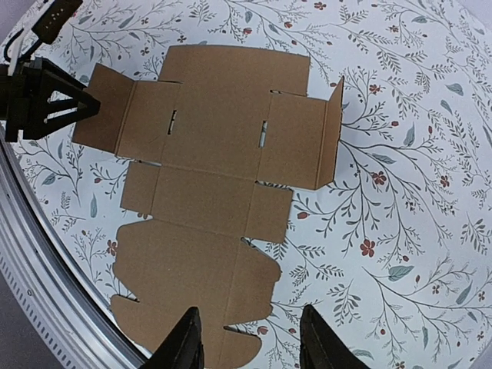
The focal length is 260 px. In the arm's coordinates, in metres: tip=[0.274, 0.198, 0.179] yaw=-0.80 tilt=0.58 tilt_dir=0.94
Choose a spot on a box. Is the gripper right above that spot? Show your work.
Box: pixel (226, 127)
Spot straight below the gripper: (267, 257)
Error right in the picture ≈ -0.041 m
Error up in the picture ≈ 0.140 m
Picture right, in the arm's axes = (cos(yaw), sin(yaw)) = (cos(-0.80), sin(-0.80)) = (0.697, -0.717)
Picture up, in the arm's axes = (-sin(yaw), cos(yaw)) = (0.717, 0.697)
Move = error right * picture right + error up * picture up = -0.041 * (0.697, -0.717) + 0.140 * (0.717, 0.697) = (0.072, 0.127) m
Target = tip + move = (0.274, 0.198) + (0.072, 0.127) = (0.346, 0.325) m
Distance to move = sqrt(0.072^2 + 0.127^2) = 0.146 m
Lined up (within 0.02 m)? 0.146 >= 0.02, so no
